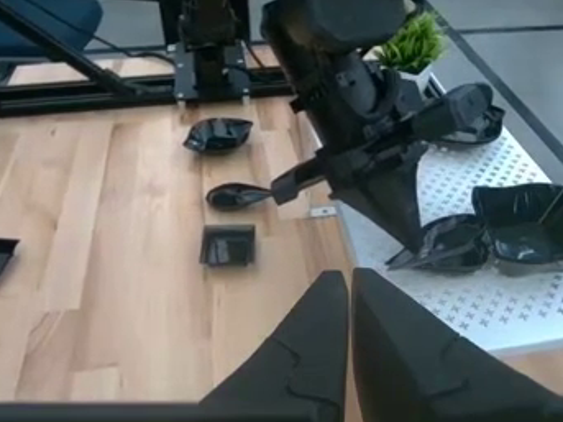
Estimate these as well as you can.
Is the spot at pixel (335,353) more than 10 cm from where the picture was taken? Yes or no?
No.
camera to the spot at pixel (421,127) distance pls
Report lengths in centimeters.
Somewhere near 35.9 cm.
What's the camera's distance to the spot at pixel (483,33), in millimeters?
Estimated at 3179 mm.
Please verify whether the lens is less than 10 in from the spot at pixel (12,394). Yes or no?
No.
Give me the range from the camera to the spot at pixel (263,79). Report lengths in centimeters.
I'd estimate 92.1 cm.
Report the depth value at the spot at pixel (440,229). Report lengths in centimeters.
Somewhere near 44.3 cm.
